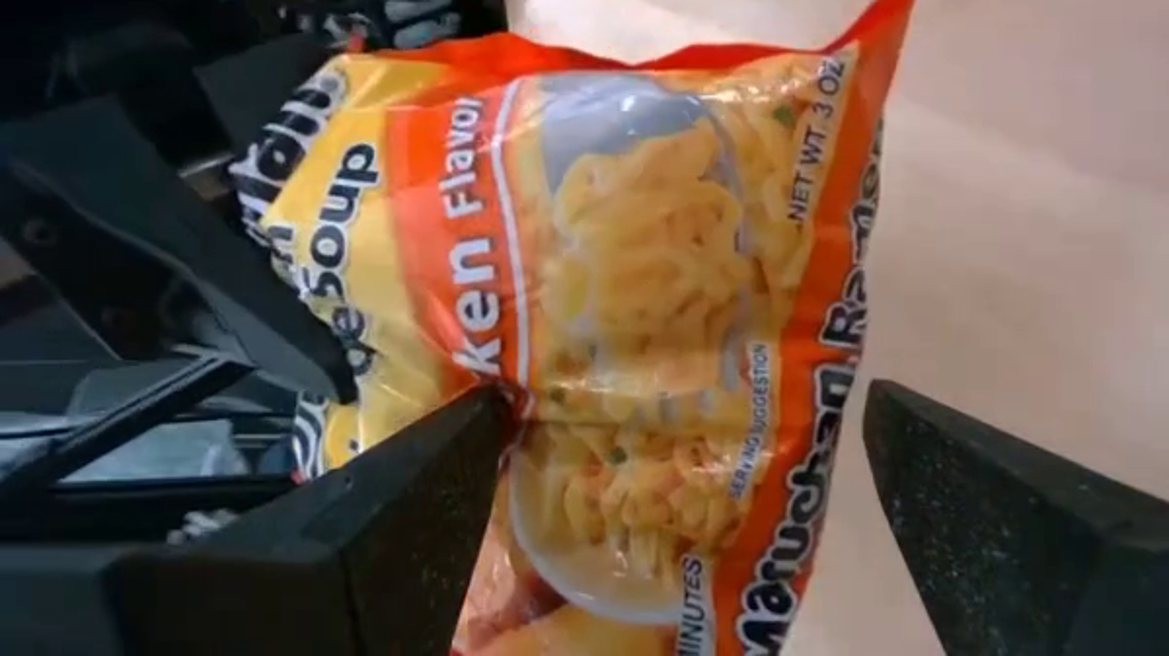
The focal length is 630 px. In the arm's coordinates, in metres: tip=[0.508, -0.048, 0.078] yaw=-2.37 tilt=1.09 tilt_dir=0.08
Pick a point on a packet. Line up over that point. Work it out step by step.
Packet: pixel (663, 326)
Where the gripper would land: (684, 415)
Error right in the image ≈ 0.010 m (measured in the arm's xy plane; from this camera angle, the point appears left of the landing spot)
Error up in the image ≈ 0.012 m
Image right, in the arm's axes = (cos(yaw), sin(yaw)) = (cos(-2.37), sin(-2.37)) = (-0.717, -0.697)
Image up, in the arm's axes = (-sin(yaw), cos(yaw)) = (0.697, -0.717)
Move = error right * image right + error up * image up = 0.010 * (-0.717, -0.697) + 0.012 * (0.697, -0.717) = (0.001, -0.016) m
New position = tip + move = (0.508, -0.048) + (0.001, -0.016) = (0.509, -0.064) m
Distance to move = sqrt(0.001^2 + (-0.016)^2) = 0.016 m
Lined up before the move (within 0.02 m)? 0.016 < 0.02, so yes
